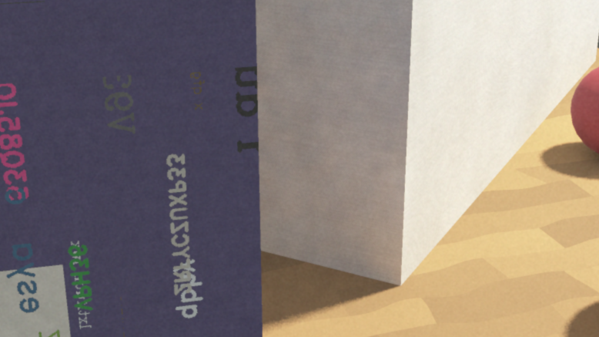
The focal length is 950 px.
What's the camera's distance to point (425, 100) in centimetres?

41.2 cm

Checking: how far is point (560, 61) from my camera right now in centimetres?

64.0 cm

Where along the depth axis is point (168, 152), counting from the camera in centimetres?

26.8 cm

Verify: point (302, 72) has smaller depth from the camera than point (167, 321). Write 1 for yes and 0 for no.

0

How far is point (265, 180) located from point (302, 72) in centimetres?

5.8 cm

For my depth test, please say which of point (78, 234) and point (265, 180) is the farther object.

point (265, 180)

For the log: distance between point (560, 61) and point (168, 152) in centimetres?

43.3 cm

